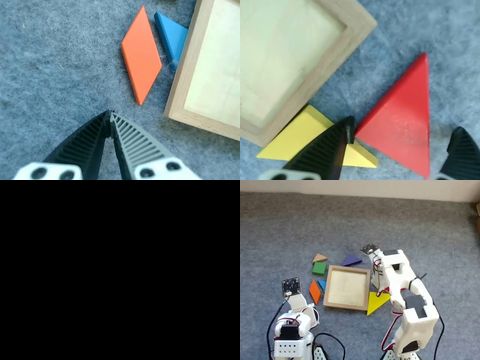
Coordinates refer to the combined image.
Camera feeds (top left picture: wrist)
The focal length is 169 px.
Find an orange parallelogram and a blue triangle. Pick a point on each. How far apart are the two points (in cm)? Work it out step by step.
Orange parallelogram: at (141, 58), depth: about 12.6 cm
Blue triangle: at (171, 35), depth: about 13.0 cm
Gap in the image plane: about 3.0 cm
Depth gap = 13.0 - 12.6 = 0.4 cm
Distance = sqrt(gap in the image plane^2 + depth gap^2) = sqrt(3.0^2 + 0.4^2) = 3.0 cm
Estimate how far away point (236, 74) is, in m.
0.14
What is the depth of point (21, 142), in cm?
12.4
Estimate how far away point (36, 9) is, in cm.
12.8
